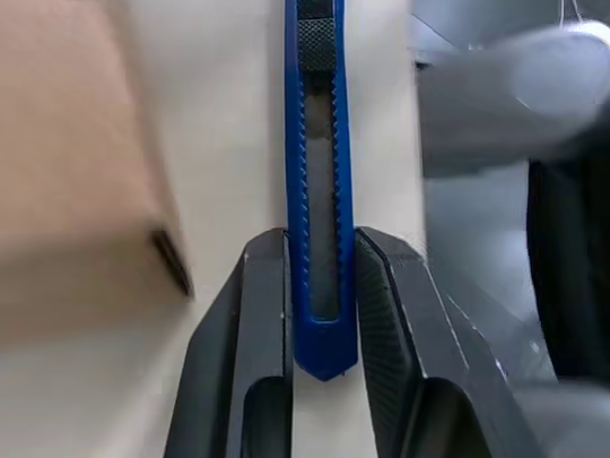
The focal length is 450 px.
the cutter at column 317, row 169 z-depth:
10.2 centimetres
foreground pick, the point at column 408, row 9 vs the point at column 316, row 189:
The point at column 316, row 189
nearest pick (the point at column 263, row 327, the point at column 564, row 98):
The point at column 263, row 327
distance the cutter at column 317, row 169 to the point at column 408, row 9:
6.4 centimetres
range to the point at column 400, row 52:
12.5 centimetres
